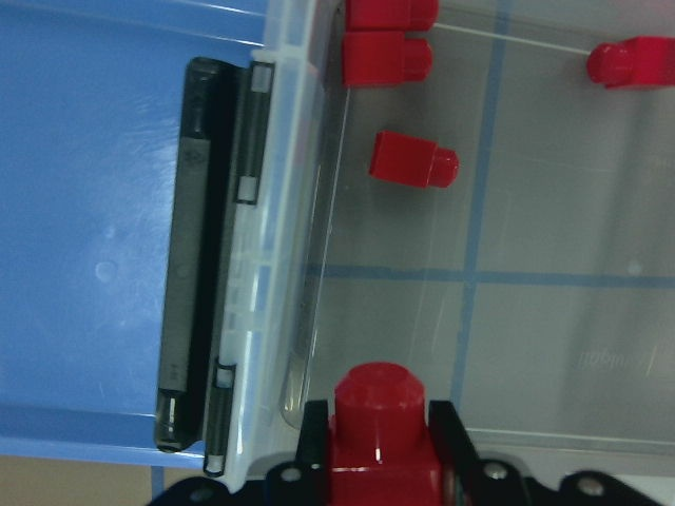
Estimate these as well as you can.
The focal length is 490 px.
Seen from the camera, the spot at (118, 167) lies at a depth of 13.4 inches.
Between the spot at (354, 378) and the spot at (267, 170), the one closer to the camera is the spot at (354, 378).
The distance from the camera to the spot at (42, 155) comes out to 13.2 inches.
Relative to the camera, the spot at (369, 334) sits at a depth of 15.1 inches.
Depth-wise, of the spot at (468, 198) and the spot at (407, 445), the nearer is the spot at (407, 445).
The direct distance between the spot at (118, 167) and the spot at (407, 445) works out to 11.6 inches.
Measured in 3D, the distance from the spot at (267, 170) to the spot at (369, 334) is 8.9 inches.
